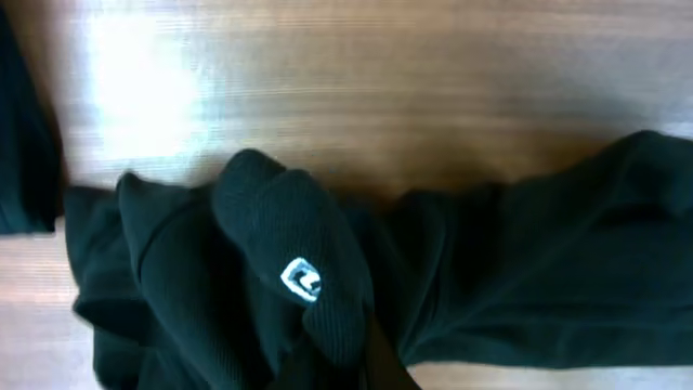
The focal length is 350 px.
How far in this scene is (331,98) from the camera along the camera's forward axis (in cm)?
23.1

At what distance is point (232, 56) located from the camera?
0.224 metres

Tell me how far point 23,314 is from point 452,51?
1.194 feet

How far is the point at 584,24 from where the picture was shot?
0.732ft

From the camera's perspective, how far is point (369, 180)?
0.802 ft

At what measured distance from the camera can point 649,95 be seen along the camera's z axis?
0.235m

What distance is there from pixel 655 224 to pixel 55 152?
1.356 ft

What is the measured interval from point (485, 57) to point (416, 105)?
0.053 meters

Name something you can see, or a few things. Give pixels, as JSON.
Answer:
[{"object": "fabric", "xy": [283, 249]}]

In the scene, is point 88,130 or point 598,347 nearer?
point 88,130

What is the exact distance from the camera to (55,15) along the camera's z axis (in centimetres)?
21.6

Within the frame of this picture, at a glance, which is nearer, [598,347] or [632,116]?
[632,116]

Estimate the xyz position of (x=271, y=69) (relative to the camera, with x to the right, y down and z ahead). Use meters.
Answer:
(-0.049, -0.081, 0.226)

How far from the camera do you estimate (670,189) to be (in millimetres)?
230

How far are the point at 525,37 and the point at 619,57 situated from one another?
0.215ft

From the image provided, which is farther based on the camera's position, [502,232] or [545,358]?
[545,358]

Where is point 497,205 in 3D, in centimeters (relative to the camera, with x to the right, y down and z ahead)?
(10.2, 0.7, 23.7)

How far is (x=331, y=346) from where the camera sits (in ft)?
0.234
